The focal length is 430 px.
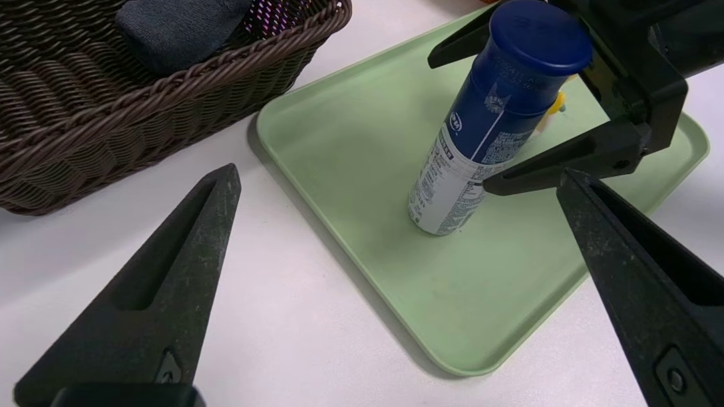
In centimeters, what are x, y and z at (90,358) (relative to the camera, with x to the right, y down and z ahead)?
(-4.1, 2.3, 6.5)

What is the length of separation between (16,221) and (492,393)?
1.126 feet

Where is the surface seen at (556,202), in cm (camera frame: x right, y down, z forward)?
(16.7, -0.1, 36.6)

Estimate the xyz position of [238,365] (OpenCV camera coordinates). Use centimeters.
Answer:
(-7.7, 10.1, 27.0)

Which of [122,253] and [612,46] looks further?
[122,253]

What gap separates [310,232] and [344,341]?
0.083 metres

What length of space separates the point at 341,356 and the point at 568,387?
157mm

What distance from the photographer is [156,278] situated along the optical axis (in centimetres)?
8.1

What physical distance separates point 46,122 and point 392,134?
271 mm

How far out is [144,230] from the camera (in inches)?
12.00

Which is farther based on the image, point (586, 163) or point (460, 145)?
point (460, 145)

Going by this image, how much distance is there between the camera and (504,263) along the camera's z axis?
330 mm

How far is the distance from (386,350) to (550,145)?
24.7 centimetres

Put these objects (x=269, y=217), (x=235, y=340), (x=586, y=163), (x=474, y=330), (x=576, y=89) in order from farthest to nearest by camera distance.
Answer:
(x=576, y=89), (x=269, y=217), (x=474, y=330), (x=235, y=340), (x=586, y=163)

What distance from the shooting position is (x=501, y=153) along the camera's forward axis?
0.238m

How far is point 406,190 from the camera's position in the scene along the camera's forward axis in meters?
0.350

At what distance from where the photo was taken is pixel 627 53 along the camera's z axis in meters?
0.199

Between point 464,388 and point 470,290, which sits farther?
point 470,290

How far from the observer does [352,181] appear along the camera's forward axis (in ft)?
1.140

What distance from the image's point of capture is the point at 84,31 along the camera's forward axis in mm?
353

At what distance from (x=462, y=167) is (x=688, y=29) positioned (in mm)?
128

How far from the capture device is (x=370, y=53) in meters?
0.427

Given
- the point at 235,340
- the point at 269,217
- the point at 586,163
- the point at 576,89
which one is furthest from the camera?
the point at 576,89
